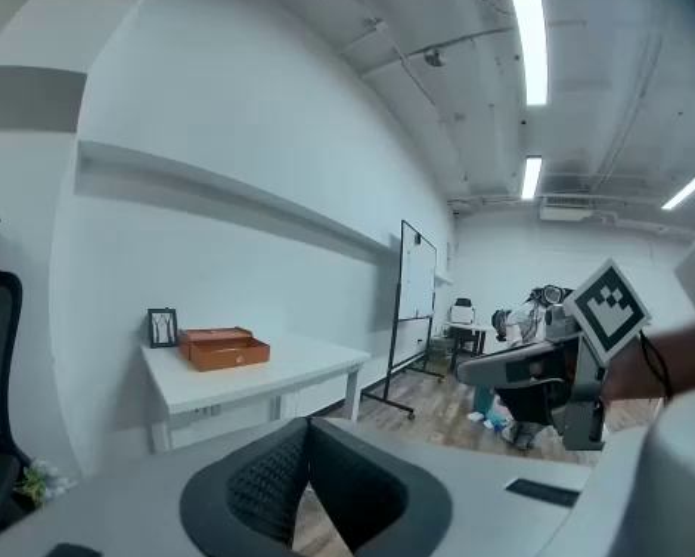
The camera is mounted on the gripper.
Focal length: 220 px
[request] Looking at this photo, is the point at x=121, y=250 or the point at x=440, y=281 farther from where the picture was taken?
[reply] The point at x=440, y=281.
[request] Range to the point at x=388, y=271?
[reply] 2.75 m.
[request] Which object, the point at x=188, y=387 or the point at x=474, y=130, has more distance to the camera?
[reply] The point at x=474, y=130.
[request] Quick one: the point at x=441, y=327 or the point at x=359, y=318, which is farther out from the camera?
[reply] The point at x=441, y=327.
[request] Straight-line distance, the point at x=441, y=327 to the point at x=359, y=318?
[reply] 3.64 m.
